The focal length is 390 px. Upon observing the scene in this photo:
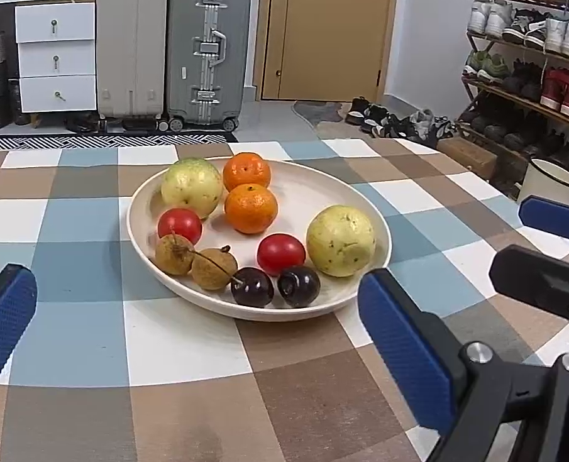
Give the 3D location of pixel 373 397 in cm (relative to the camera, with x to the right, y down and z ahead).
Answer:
(5.8, 10.2, 21.7)

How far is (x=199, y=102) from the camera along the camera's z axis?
1816 mm

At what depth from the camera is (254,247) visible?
1.050ft

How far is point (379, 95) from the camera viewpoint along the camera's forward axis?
3083 mm

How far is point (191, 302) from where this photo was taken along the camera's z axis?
240 mm

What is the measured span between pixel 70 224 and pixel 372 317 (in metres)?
0.286

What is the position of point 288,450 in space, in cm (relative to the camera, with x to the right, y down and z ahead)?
(0.9, 11.7, 18.3)

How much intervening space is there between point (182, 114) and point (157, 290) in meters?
1.736

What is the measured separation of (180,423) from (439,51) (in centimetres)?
300.7

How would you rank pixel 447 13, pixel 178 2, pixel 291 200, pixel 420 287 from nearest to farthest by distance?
pixel 420 287 < pixel 291 200 < pixel 178 2 < pixel 447 13

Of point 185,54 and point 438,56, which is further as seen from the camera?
point 438,56

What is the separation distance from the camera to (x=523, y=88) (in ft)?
4.861

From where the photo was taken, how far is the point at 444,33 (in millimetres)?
2434

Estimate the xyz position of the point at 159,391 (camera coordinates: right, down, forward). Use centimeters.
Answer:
(-6.4, 9.4, 19.8)

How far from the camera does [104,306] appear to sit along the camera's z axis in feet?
0.787

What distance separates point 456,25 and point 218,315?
2.845 meters

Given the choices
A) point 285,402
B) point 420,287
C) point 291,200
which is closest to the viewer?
point 285,402

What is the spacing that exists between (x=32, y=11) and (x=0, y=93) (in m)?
0.514

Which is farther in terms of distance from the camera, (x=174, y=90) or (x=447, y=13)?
(x=447, y=13)

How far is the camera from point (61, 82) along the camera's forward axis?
1.555m

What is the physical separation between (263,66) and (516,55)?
1699mm

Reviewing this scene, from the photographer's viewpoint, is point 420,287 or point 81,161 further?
point 81,161

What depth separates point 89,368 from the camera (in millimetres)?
197
